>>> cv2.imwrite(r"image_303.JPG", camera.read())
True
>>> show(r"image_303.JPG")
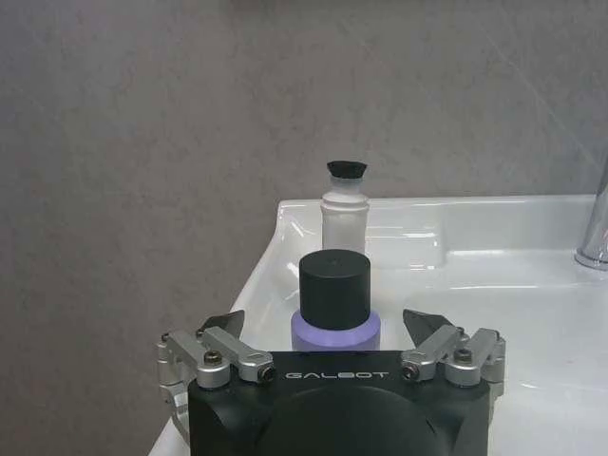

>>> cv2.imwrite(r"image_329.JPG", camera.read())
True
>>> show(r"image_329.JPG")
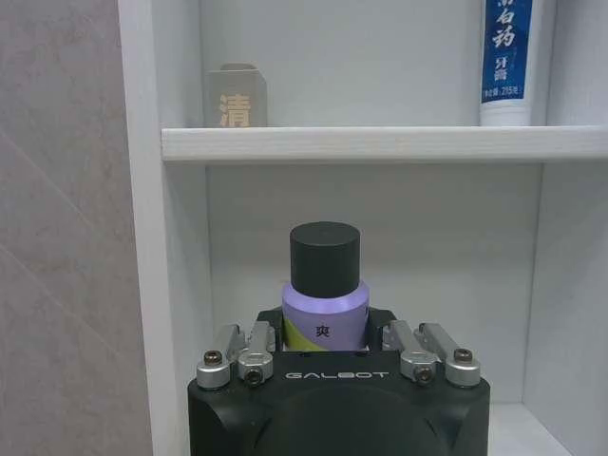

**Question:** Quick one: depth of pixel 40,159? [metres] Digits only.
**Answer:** 0.308

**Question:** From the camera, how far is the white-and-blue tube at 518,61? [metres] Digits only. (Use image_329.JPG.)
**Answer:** 0.249

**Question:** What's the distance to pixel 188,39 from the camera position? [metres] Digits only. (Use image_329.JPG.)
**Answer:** 0.252

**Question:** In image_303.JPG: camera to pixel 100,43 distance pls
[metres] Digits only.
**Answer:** 0.483

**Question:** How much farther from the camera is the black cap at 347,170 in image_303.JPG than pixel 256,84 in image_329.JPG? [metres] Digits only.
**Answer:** 0.059

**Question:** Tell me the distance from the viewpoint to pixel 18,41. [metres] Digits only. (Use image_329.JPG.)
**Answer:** 0.296

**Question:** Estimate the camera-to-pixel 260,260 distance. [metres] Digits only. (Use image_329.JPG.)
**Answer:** 0.311

